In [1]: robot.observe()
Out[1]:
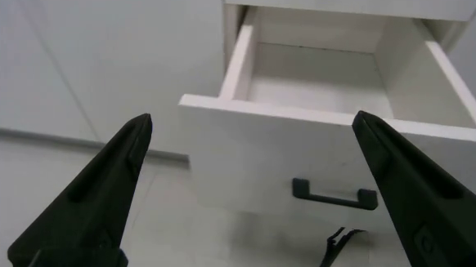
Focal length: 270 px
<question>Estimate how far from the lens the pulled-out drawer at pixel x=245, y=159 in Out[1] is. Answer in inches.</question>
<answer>Approximately 12.9 inches.</answer>
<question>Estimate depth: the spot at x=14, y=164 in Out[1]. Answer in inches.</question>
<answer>It's about 32.8 inches away.</answer>
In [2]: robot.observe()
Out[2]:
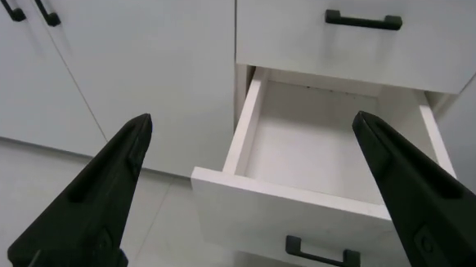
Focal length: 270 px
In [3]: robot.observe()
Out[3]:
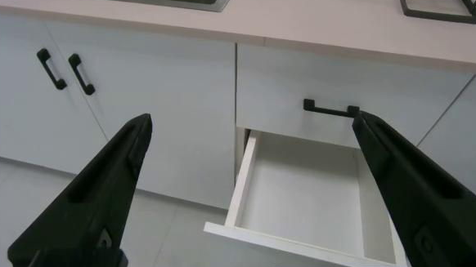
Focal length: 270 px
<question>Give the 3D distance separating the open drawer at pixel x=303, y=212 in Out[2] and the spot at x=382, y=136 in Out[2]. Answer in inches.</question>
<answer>Looks like 9.3 inches.</answer>
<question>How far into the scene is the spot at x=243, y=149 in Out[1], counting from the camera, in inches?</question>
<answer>Around 12.4 inches.</answer>
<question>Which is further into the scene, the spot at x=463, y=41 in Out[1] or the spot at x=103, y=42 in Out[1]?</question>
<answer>The spot at x=103, y=42 in Out[1], I'd say.</answer>
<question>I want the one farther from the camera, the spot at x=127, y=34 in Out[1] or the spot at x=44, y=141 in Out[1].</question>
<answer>Farther: the spot at x=44, y=141 in Out[1]</answer>
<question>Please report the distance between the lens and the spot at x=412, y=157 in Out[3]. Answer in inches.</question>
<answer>The camera is 3.8 inches from the spot at x=412, y=157 in Out[3].</answer>
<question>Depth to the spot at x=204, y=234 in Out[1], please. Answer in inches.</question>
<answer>Depth: 27.0 inches.</answer>
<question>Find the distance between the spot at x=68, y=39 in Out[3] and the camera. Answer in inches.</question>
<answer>The camera is 20.9 inches from the spot at x=68, y=39 in Out[3].</answer>
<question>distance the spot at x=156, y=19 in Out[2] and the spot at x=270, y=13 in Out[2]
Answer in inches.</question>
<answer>It comes to 7.5 inches.</answer>
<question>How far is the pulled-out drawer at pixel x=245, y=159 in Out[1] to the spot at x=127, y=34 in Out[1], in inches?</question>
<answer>About 13.9 inches, straight-line.</answer>
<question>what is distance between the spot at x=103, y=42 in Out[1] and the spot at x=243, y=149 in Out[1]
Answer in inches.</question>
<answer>Around 15.5 inches.</answer>
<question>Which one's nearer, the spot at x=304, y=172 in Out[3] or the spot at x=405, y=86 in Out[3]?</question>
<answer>the spot at x=405, y=86 in Out[3]</answer>
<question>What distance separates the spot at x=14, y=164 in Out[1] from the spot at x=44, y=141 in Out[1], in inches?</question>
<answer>~4.2 inches</answer>
